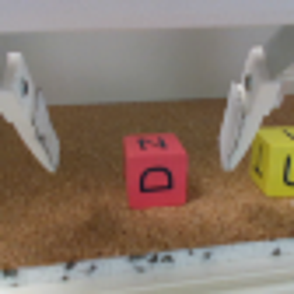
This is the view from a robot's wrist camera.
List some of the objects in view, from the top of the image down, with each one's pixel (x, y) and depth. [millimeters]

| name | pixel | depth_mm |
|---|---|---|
| yellow cube | [271, 162] | 219 |
| red cube | [155, 166] | 209 |

